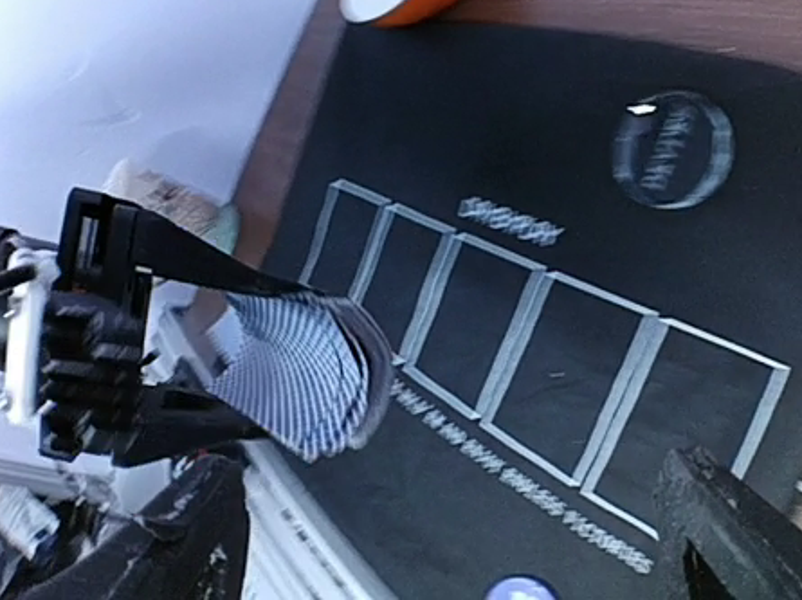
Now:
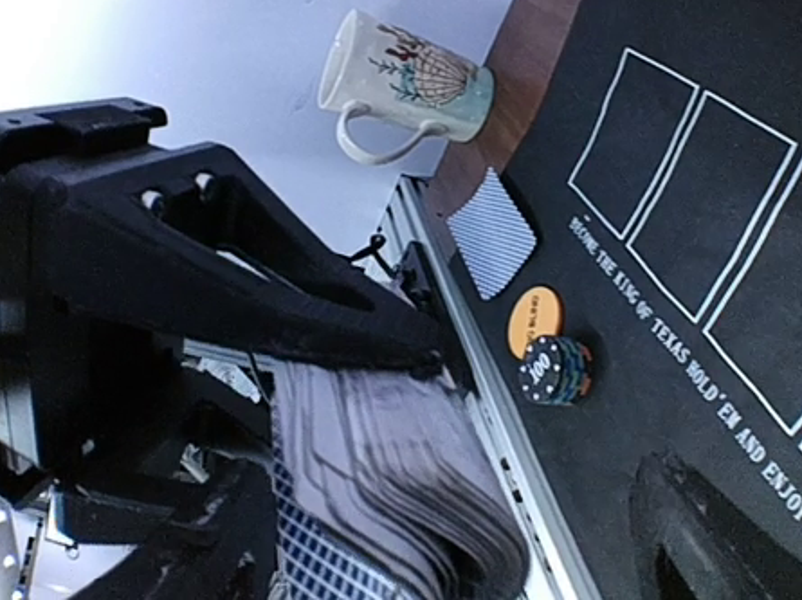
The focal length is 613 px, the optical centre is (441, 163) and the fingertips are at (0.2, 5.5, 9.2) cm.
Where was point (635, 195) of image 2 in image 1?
[350, 285]
